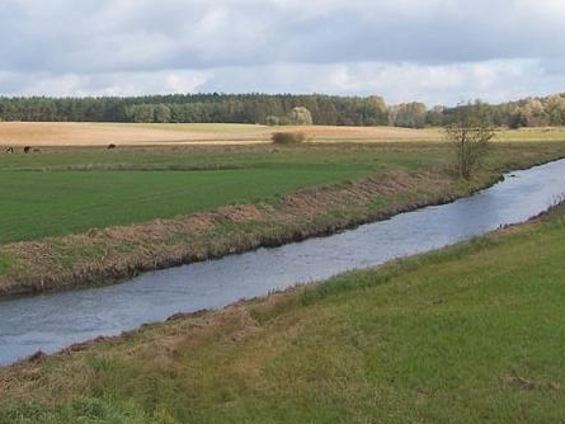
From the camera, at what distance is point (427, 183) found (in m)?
61.1

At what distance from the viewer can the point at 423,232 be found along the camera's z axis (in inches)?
1585

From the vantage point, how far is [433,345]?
48.2 feet

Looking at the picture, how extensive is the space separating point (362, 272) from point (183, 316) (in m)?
5.04

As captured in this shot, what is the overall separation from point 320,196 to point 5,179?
18161 millimetres

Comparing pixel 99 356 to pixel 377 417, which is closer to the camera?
pixel 377 417

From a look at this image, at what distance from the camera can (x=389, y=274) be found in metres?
22.2

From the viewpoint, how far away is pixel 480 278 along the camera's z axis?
1992cm

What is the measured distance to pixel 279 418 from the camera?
12.2 meters

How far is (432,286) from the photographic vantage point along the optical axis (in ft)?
64.5

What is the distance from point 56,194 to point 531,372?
3368 centimetres

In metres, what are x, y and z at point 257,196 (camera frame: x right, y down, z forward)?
(-1.30, -0.80, 44.84)

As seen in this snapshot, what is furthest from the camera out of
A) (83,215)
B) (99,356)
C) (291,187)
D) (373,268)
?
(291,187)

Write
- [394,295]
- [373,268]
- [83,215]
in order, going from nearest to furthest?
[394,295]
[373,268]
[83,215]

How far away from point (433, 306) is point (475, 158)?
50.5 meters

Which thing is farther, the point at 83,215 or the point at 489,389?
the point at 83,215

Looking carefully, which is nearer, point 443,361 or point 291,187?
point 443,361

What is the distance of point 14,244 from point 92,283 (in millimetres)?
3226

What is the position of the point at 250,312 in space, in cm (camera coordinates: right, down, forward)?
(-70, 222, 1942)

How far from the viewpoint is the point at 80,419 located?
10032 mm

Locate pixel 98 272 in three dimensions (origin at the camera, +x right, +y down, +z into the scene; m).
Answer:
(-6.09, 2.00, 28.81)

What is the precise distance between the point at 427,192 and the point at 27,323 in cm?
3864

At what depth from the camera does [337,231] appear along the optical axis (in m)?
42.3
